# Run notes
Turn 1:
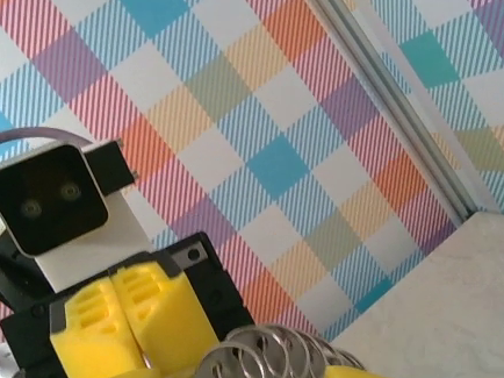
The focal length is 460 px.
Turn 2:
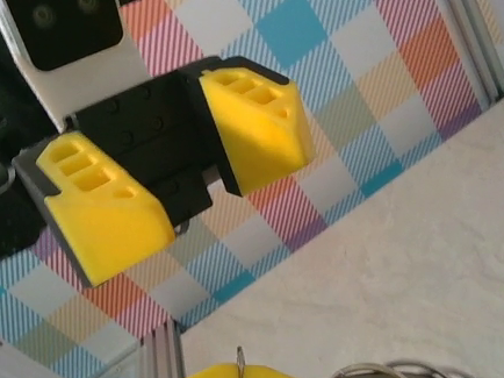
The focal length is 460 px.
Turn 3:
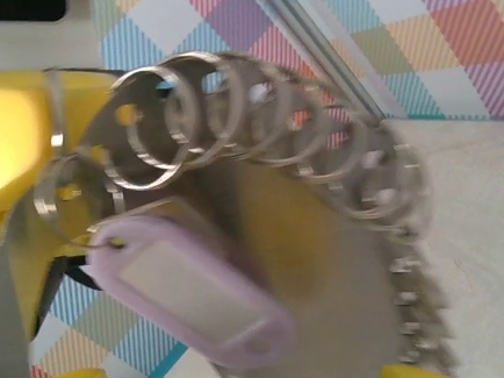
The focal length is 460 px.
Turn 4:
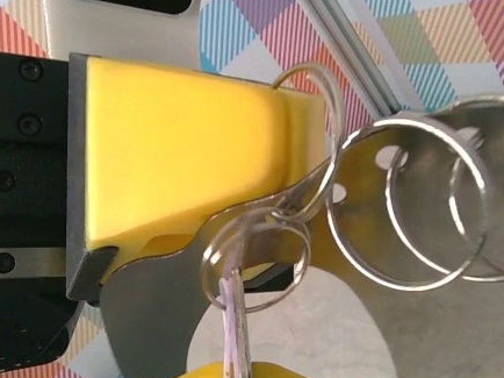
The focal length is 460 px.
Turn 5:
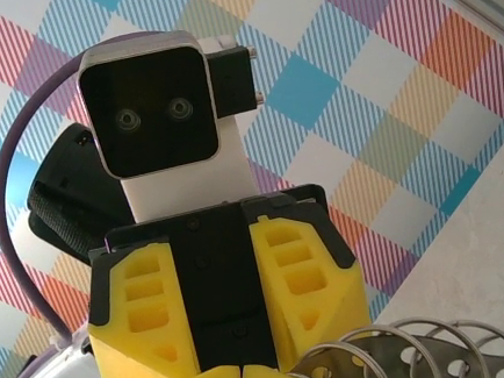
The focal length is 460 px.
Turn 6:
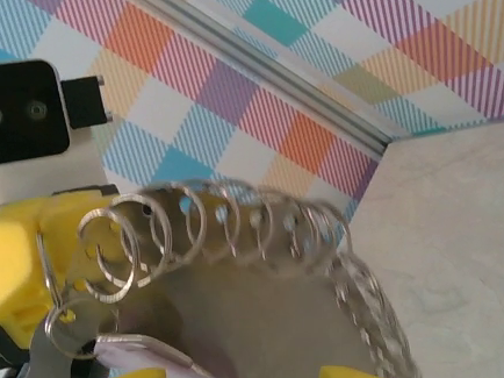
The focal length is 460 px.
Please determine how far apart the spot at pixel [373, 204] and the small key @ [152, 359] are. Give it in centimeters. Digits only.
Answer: 70.4
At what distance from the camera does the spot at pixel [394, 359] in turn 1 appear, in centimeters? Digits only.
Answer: 66.6
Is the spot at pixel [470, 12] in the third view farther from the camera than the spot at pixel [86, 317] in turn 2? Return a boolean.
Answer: False
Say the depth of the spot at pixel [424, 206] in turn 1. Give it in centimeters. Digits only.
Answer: 90.8
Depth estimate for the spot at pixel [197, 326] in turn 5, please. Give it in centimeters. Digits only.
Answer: 16.9
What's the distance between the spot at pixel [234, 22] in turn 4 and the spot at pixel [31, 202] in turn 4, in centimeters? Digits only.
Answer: 66.0
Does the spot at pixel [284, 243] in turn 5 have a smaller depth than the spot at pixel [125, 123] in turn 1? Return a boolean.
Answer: True
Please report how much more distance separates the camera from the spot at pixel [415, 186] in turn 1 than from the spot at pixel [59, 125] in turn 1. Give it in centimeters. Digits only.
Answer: 15.8
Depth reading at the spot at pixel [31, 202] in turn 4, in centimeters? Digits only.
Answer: 12.3
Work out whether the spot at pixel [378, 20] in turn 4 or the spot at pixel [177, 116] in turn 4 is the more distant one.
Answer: spot at pixel [378, 20] in turn 4
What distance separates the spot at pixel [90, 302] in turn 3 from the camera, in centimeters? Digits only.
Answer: 74.3
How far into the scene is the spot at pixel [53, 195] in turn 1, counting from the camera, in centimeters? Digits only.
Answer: 19.2
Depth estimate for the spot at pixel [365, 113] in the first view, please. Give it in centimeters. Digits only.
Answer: 86.8
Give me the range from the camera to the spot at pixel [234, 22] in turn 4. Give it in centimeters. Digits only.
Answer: 72.8
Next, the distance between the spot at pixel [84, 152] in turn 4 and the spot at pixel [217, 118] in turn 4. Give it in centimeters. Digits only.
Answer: 2.6
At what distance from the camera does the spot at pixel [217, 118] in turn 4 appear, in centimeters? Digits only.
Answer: 6.9
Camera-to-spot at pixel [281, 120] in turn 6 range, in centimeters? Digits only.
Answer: 84.9
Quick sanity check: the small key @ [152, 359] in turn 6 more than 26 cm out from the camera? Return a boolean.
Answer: False
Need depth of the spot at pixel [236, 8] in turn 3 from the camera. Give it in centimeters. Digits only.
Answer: 76.8
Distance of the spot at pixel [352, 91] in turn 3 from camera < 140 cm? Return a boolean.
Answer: True
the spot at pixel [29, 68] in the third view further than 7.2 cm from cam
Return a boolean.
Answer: True
